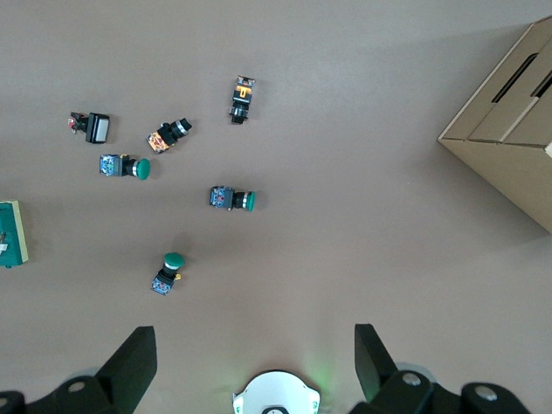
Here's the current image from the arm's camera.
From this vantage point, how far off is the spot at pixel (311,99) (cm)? 59.2 centimetres.
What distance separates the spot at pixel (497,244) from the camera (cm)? 66.1 centimetres.
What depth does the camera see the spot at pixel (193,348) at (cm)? 70.9 centimetres.
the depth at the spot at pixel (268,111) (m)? 0.596 metres.
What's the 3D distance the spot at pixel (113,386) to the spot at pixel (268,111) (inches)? 21.1 inches.
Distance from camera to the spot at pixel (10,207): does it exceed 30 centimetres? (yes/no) Yes.
